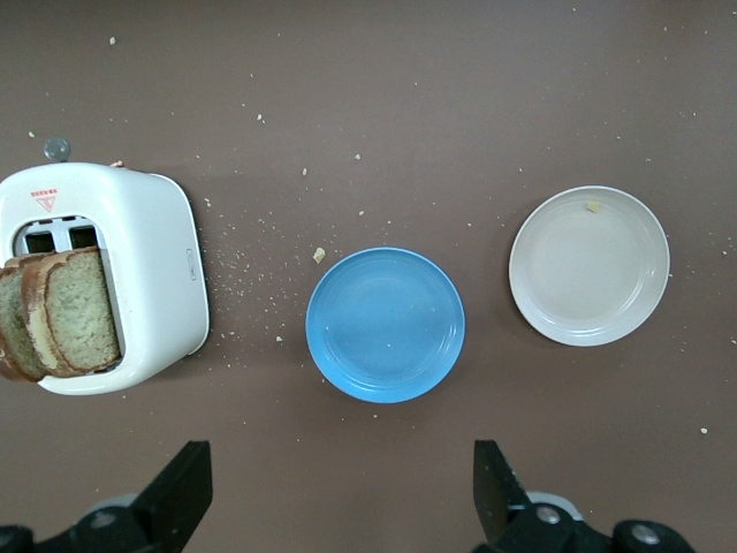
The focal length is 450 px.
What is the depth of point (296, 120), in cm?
54.9
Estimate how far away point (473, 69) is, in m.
0.539
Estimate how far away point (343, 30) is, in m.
0.536
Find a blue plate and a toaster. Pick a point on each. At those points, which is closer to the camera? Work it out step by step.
Blue plate: at (385, 310), depth ≈ 56.9 cm
Toaster: at (58, 206), depth ≈ 40.5 cm
Depths: 40.5 < 56.9
Closer: toaster
